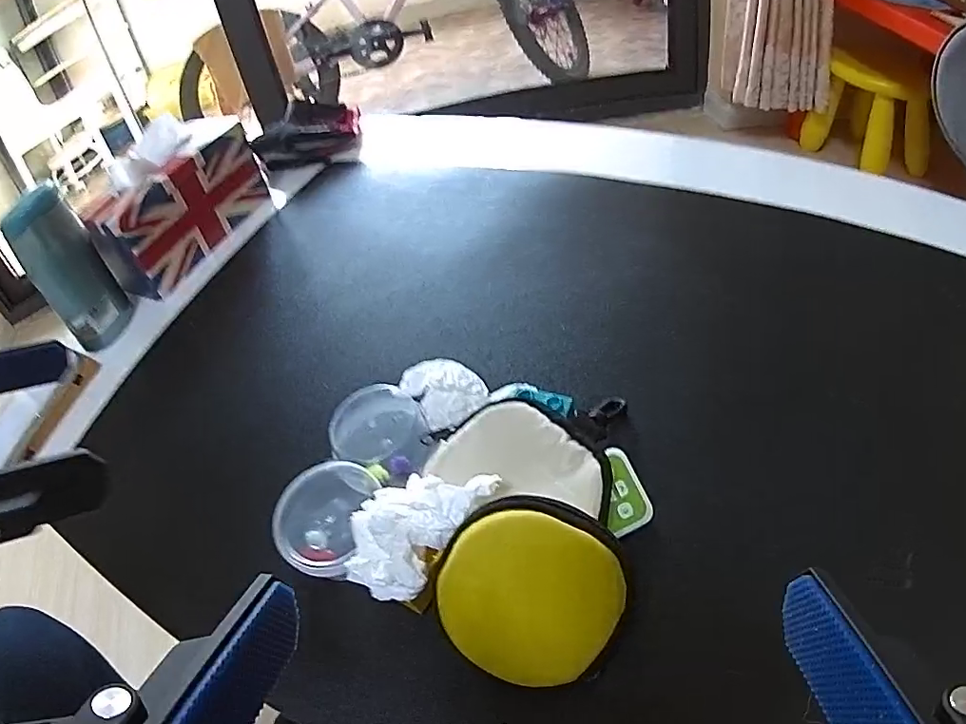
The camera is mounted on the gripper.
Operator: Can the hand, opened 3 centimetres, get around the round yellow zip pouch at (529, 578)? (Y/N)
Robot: N.
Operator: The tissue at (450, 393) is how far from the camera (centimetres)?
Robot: 29.7
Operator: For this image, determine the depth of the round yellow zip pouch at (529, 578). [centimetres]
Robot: 21.1
